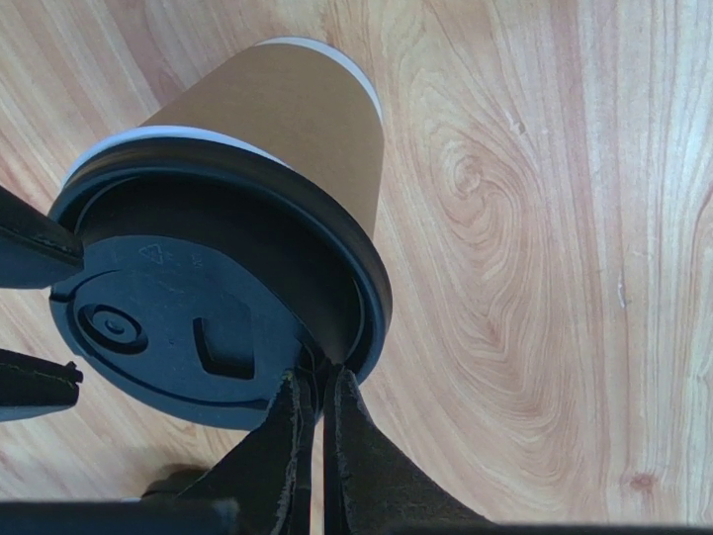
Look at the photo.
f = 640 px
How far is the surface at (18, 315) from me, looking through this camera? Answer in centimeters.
35.3 centimeters
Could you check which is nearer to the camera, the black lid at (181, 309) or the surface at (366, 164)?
The black lid at (181, 309)
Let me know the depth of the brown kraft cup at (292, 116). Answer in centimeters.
16.0 centimeters
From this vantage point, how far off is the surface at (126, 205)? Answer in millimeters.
138 millimeters
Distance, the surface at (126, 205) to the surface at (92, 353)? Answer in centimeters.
4.7 centimeters
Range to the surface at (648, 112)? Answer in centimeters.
21.2 centimeters
